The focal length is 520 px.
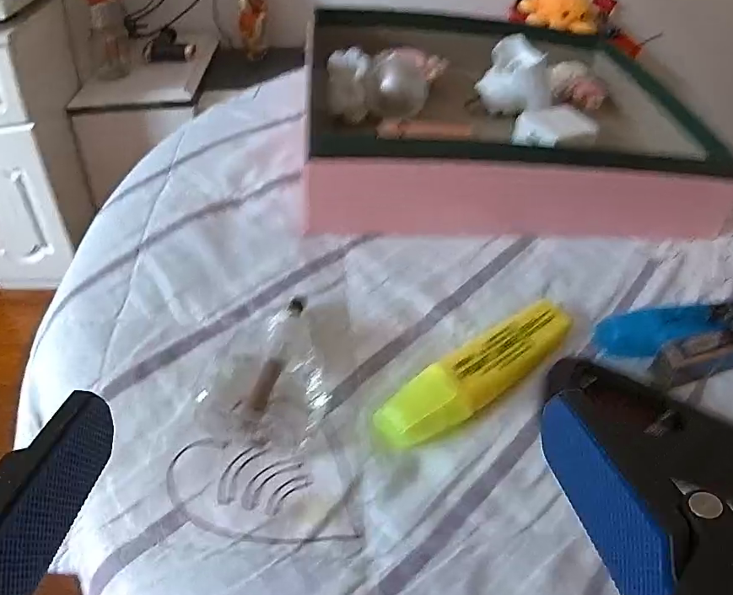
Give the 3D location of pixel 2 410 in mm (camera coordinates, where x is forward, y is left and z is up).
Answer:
(897, 766, -264)

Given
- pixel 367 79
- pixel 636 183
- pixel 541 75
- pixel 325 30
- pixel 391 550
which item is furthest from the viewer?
pixel 325 30

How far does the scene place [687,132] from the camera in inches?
12.46

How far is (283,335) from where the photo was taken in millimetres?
223

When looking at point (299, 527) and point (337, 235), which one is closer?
point (299, 527)

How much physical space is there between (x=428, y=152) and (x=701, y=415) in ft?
0.590

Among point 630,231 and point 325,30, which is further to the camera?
point 325,30

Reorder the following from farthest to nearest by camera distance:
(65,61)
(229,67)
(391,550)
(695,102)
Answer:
(695,102) → (229,67) → (65,61) → (391,550)

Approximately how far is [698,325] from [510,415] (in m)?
0.117

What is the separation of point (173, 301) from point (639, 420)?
21.2 cm

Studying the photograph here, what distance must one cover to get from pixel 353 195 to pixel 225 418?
0.127 metres

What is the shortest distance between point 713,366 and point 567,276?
0.308 feet

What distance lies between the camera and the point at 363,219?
0.268 m

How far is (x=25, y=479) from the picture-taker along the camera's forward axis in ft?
0.230

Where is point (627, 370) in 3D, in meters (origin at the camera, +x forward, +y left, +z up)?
(0.223, -0.124, -0.037)

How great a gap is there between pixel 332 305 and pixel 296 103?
20.5 centimetres

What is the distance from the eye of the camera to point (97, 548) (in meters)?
0.155

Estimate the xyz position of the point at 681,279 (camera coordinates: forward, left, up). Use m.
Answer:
(0.270, -0.189, 0.006)

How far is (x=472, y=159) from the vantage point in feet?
0.815

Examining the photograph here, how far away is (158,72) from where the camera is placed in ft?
3.424

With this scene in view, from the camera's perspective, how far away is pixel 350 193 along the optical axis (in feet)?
0.840

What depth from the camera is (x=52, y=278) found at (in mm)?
1102
